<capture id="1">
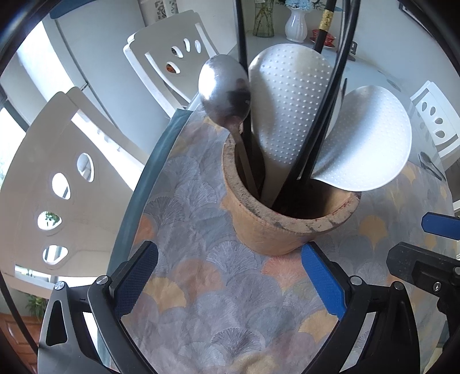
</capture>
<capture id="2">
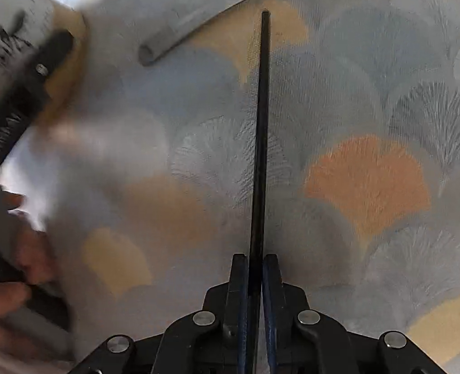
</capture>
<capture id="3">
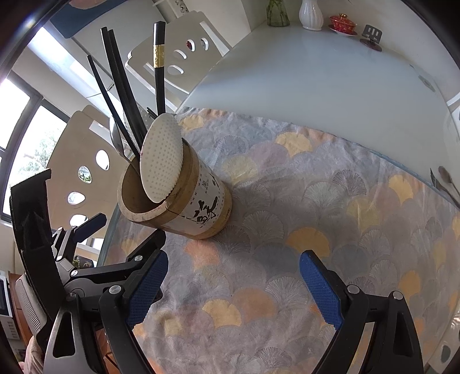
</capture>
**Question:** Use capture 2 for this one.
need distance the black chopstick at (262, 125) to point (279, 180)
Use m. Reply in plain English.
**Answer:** Approximately 0.028 meters.

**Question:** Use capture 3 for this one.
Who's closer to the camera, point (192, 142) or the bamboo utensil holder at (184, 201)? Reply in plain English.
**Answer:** The bamboo utensil holder at (184, 201) is in front.

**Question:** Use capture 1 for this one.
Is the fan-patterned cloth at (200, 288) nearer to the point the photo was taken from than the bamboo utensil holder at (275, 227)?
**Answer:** no

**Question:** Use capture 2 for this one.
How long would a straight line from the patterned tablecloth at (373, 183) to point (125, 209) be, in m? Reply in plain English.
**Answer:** 0.140 meters or so.

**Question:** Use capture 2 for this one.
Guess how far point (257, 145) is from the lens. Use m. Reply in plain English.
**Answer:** Around 0.132 meters.

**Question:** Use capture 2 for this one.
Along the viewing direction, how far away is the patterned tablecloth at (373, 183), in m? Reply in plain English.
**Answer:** Roughly 0.114 meters.

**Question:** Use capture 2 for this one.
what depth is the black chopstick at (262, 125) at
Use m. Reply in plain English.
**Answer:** Estimated at 0.131 meters.

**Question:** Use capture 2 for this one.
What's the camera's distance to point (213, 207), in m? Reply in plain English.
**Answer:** Estimated at 0.143 meters.

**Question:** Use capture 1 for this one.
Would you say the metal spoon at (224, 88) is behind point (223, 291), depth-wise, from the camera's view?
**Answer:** no

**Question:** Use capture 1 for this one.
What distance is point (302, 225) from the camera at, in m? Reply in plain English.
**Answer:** 0.064 meters, roughly.

